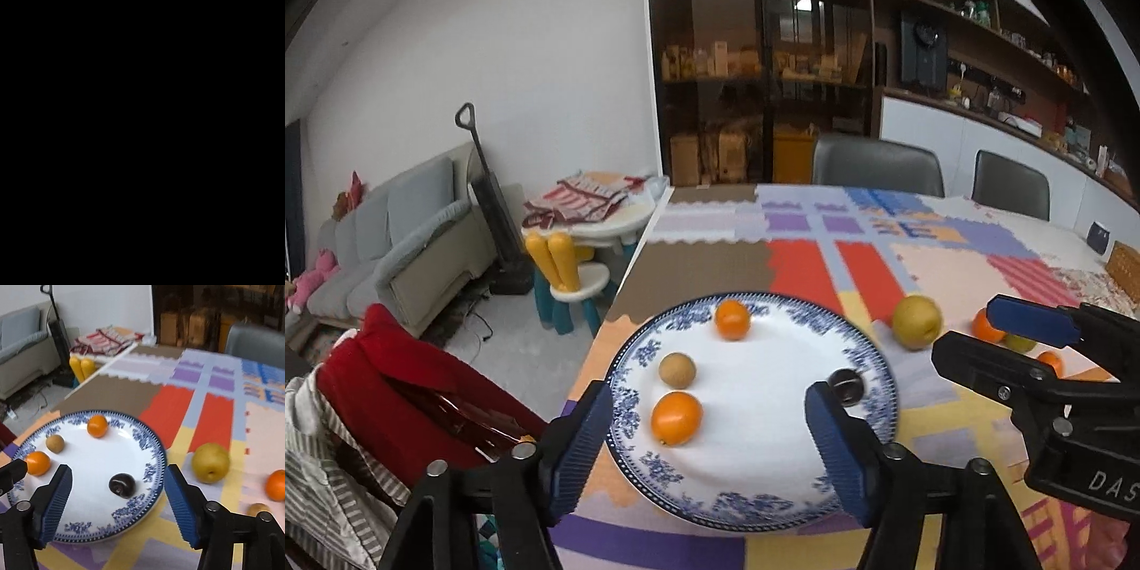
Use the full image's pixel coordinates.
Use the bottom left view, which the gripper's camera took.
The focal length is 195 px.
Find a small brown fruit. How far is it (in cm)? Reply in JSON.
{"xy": [257, 509], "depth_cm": 15.2}
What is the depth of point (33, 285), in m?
1.722
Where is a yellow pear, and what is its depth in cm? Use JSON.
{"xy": [211, 463], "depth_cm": 19.3}
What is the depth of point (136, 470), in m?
0.238
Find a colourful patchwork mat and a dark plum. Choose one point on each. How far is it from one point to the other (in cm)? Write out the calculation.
Colourful patchwork mat: pixel (272, 425), depth ≈ 27.3 cm
Dark plum: pixel (121, 485), depth ≈ 20.2 cm
Offset across the image ≈ 28.5 cm
Depth offset = 27.3 − 20.2 = 7.1 cm
Straight-line distance = √(offset across the image² + depth offset²) = √(28.5² + 7.1²) = 29.4 cm
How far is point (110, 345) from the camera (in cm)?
133.6
